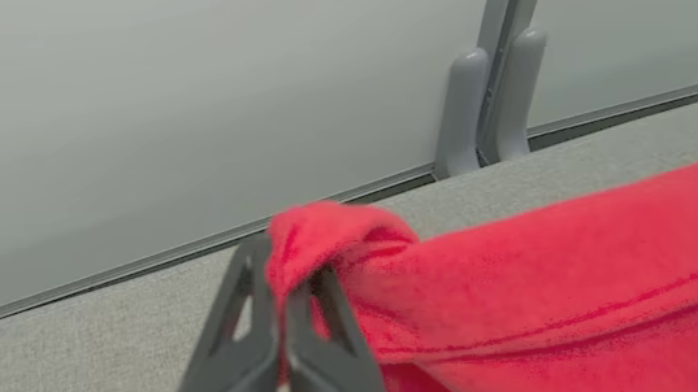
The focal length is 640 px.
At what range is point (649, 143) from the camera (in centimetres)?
41.3

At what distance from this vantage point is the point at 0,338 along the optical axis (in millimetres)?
318

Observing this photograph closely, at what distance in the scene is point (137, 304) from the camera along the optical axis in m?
0.33

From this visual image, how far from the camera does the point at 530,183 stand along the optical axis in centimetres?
38.8

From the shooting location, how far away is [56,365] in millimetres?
304

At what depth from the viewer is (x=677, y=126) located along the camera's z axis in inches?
16.89

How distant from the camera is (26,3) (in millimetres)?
309
